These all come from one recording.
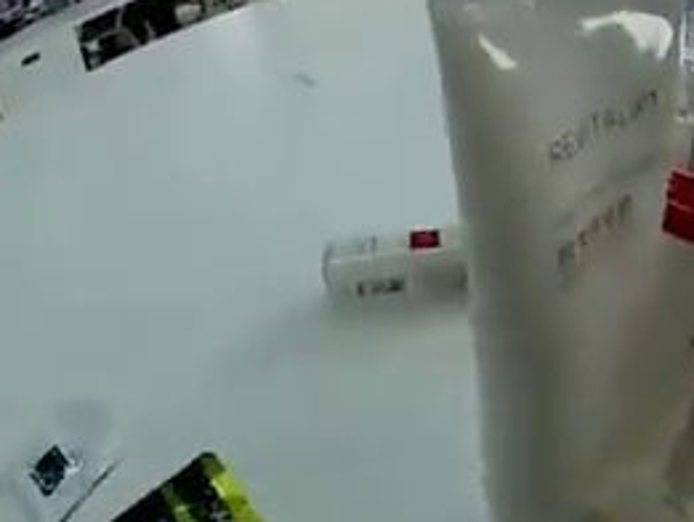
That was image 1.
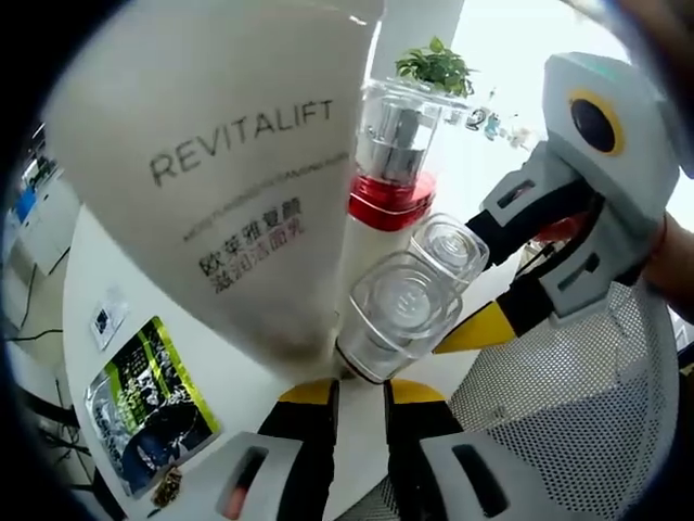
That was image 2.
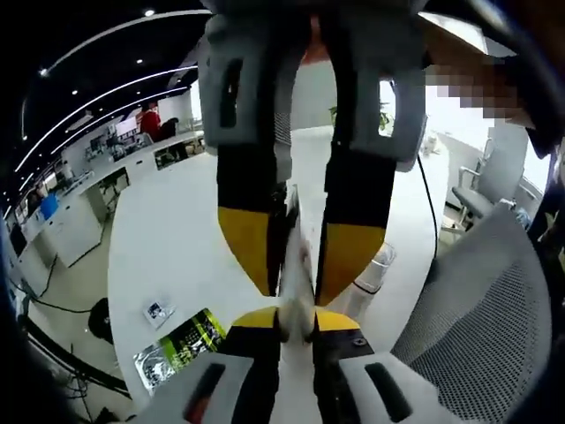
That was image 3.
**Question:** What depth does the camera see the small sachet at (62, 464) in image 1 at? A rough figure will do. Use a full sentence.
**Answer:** Seen from the camera, the small sachet at (62, 464) in image 1 lies at a depth of 25 cm.

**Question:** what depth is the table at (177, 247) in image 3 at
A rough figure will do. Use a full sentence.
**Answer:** The range from the camera to the table at (177, 247) in image 3 is 33 cm.

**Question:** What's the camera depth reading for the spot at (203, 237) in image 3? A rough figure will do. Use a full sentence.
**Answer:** Looking through the camera, the spot at (203, 237) in image 3 is about 36 cm away.

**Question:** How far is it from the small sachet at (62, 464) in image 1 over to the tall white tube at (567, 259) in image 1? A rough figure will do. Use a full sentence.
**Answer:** distance from the small sachet at (62, 464) in image 1 to the tall white tube at (567, 259) in image 1 is roughly 27 cm

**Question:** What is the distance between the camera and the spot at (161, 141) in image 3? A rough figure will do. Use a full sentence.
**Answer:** The spot at (161, 141) in image 3 appears at a camera distance of 239 cm.

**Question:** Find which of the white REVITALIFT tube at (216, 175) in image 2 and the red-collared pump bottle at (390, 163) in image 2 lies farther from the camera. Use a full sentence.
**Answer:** Between the red-collared pump bottle at (390, 163) in image 2 and the white REVITALIFT tube at (216, 175) in image 2, the one that lies farther from the camera is the red-collared pump bottle.

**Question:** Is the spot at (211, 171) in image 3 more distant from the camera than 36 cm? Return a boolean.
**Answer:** True

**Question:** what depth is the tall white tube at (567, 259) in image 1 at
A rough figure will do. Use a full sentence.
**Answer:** The estimated depth of the tall white tube at (567, 259) in image 1 from the camera is 9 cm.

